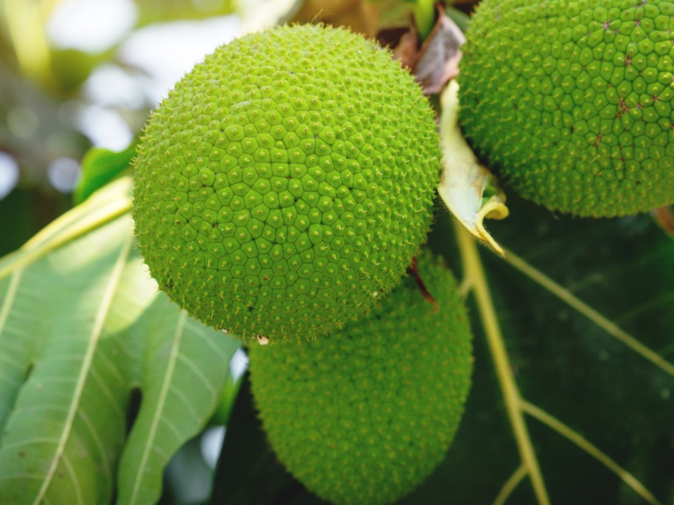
A string stretched from the unripe fruit at x=286, y=182 to the breadfruit tree leaf at x=577, y=369 would measure 24.7 cm.
Between the unripe fruit at x=286, y=182 and the breadfruit tree leaf at x=577, y=369, the one that lies farther from the camera is the breadfruit tree leaf.
In camera coordinates, pixel x=652, y=162 has a depth of 42.3 cm.
The z-distance from the camera to pixel x=397, y=152 is 41.1 cm.
Pixel x=249, y=154 is at a depth of 38.7 cm.
From pixel x=249, y=154 to pixel x=397, y=152 it is 6.3 cm.
A straight line from pixel x=652, y=162 to pixel x=504, y=160 would be 6.5 cm long.
